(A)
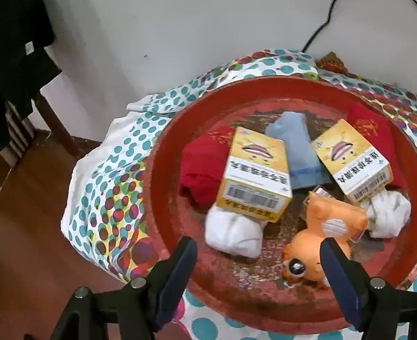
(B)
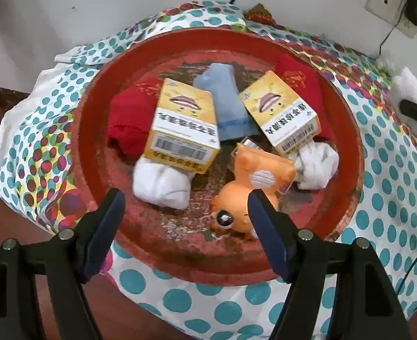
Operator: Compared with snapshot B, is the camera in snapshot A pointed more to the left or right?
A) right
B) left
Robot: B
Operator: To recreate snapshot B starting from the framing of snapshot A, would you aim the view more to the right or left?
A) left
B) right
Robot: B
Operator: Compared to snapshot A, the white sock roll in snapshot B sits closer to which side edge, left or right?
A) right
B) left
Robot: B
